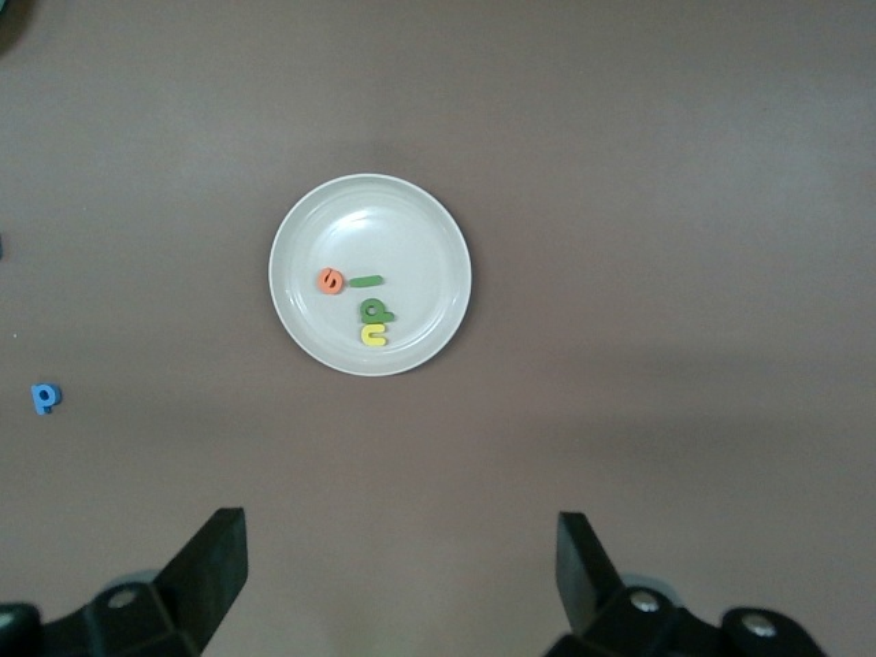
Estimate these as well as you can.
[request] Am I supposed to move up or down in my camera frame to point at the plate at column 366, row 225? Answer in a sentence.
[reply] In the camera picture, the vertical way to aim at the plate is up.
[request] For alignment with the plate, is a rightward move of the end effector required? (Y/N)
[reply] N
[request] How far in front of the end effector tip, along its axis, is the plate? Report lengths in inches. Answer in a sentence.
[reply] The forward offset of the plate from the gripper's fingertips along the gripper's pointing direction is 15.1 inches.
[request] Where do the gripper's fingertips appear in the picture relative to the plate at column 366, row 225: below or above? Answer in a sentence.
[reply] In the picture, the gripper's fingertips are below the plate at column 366, row 225.
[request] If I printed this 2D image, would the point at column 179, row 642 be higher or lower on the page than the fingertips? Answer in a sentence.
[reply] In the 2D image, the point at column 179, row 642 appears lower than the fingertips.
